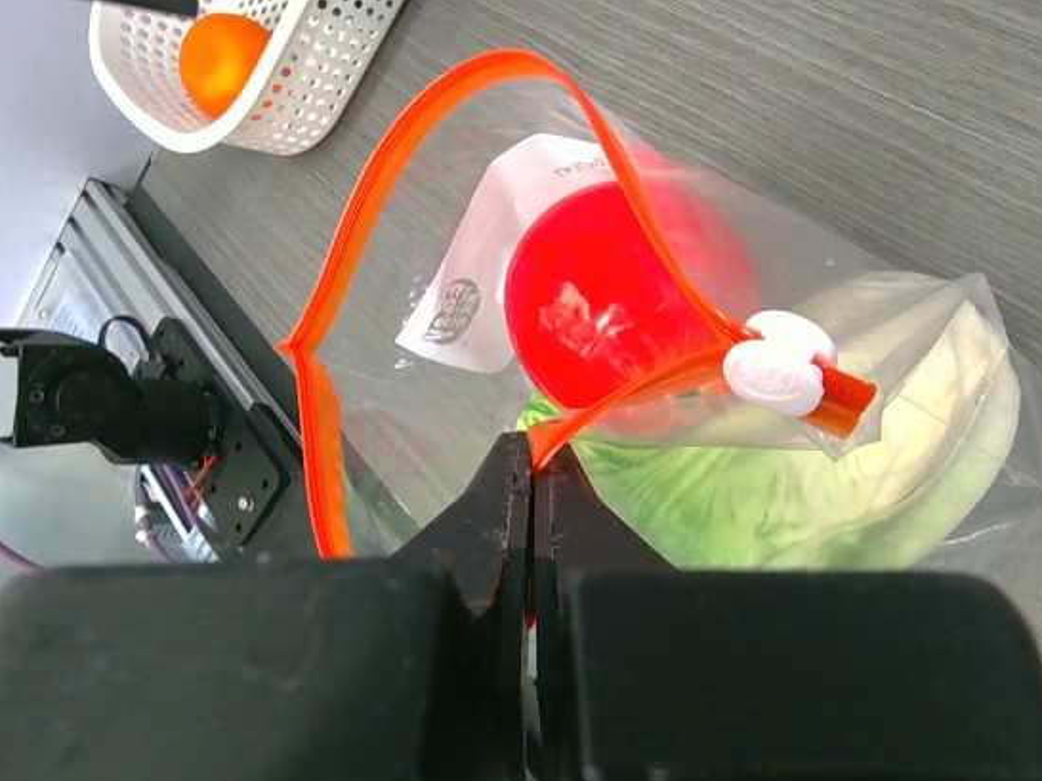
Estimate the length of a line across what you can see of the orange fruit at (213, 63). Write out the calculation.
Actual span ≈ 6.6 cm
Endpoints: (194, 99), (239, 16)
Apparent span = sqrt((239 - 194)^2 + (99 - 16)^2) = 94 px
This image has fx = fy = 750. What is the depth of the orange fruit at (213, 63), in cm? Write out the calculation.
Distance from the camera = focal length * actual span / apparent span = 750 * 6.6 / 94 = 52.7 cm
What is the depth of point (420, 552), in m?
0.086
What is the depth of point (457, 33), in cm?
47.8
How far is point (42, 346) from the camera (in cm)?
43.6
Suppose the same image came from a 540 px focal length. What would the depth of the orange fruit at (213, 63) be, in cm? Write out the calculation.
Distance from the camera = focal length * actual span / apparent span = 540 * 6.6 / 94 = 37.9 cm
